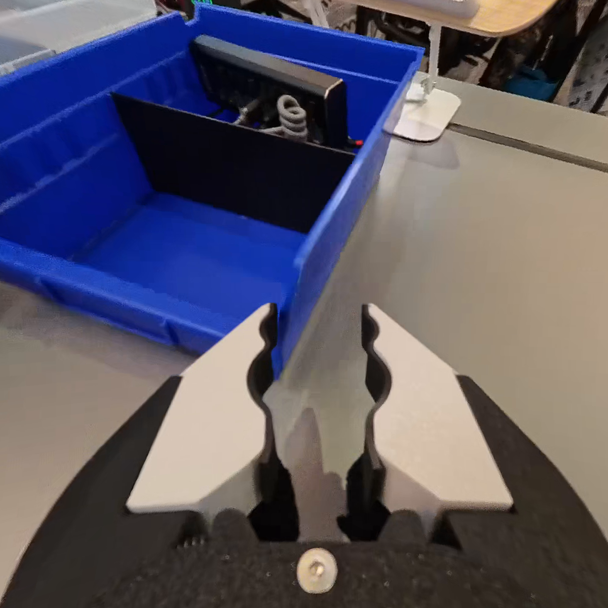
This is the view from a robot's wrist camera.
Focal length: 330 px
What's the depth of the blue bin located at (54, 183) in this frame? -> 0.249 m
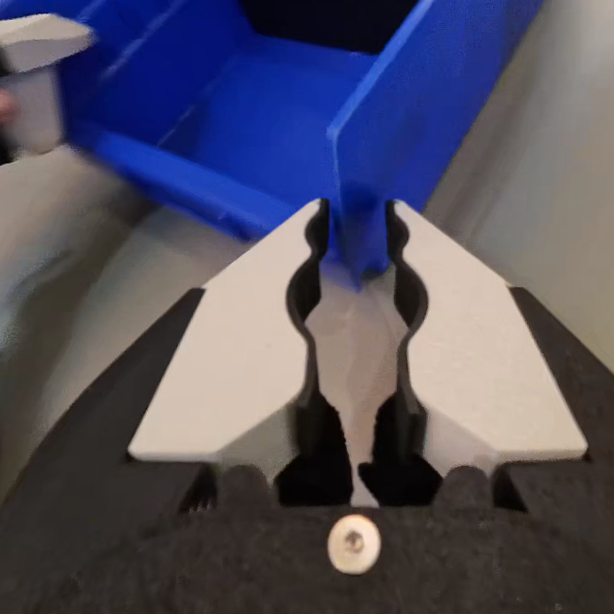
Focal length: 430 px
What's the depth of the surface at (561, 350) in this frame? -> 0.076 m
